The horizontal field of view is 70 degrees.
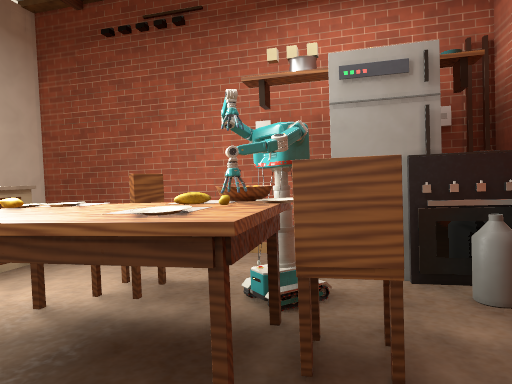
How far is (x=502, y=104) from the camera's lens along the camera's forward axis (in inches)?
138.24

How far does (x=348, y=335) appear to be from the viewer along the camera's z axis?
2.006 m

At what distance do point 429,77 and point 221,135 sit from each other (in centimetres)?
238.8

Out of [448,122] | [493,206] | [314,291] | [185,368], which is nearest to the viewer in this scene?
[185,368]

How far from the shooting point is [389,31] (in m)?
3.912

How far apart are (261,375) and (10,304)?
2.195 metres

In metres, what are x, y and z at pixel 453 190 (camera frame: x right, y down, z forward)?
(1.480, -0.011, 2.748)

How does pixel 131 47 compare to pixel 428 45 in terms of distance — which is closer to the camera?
pixel 428 45

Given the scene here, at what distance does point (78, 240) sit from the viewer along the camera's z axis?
1411 mm

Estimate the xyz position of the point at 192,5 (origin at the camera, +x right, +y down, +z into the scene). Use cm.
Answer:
(-77.5, -227.6, 447.2)

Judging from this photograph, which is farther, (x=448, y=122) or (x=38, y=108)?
(x=38, y=108)

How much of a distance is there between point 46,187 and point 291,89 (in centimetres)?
365.5

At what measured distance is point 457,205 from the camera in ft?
8.918

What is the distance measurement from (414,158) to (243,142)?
2.090 metres

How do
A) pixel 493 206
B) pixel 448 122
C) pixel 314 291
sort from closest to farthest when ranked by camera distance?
pixel 314 291 → pixel 493 206 → pixel 448 122

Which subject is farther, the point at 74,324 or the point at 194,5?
the point at 194,5

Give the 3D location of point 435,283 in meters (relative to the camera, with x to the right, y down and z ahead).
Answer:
(1.396, 0.711, 2.850)

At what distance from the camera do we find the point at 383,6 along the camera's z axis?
3917mm

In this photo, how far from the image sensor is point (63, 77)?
4.997 metres

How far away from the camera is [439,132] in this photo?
2.868 meters

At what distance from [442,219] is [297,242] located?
5.708 feet

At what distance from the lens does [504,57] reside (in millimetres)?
3435

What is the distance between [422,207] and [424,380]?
5.189 feet
